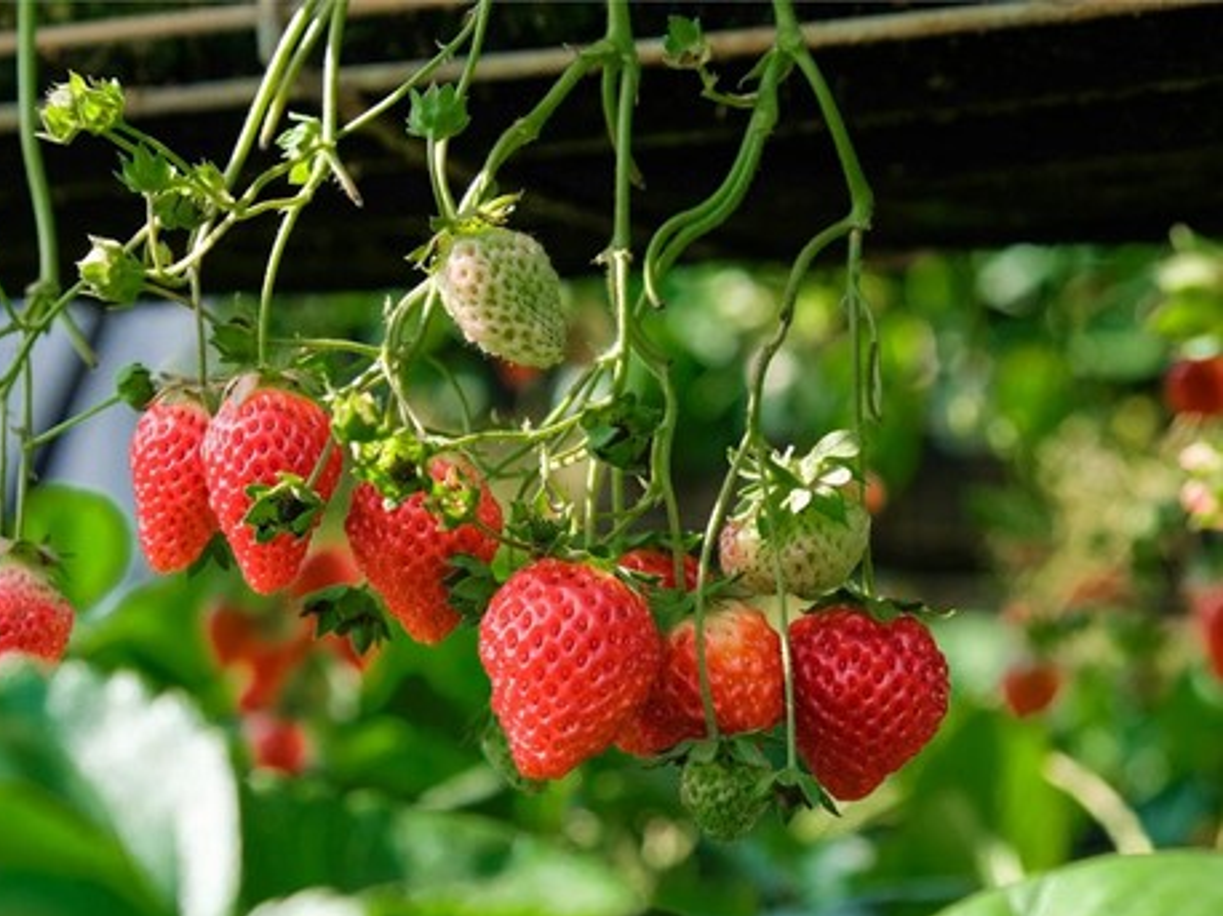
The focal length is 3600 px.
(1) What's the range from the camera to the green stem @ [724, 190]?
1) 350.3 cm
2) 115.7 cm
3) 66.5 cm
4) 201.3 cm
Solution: 3
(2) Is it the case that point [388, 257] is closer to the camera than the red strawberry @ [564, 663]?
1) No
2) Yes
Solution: 1
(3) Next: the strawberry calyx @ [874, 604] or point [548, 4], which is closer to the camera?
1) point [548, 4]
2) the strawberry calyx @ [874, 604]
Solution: 2
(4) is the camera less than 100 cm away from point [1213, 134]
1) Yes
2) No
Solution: 1
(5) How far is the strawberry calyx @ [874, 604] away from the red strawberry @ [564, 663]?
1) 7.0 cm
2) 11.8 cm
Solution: 1
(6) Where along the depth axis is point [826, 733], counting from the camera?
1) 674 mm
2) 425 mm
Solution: 1
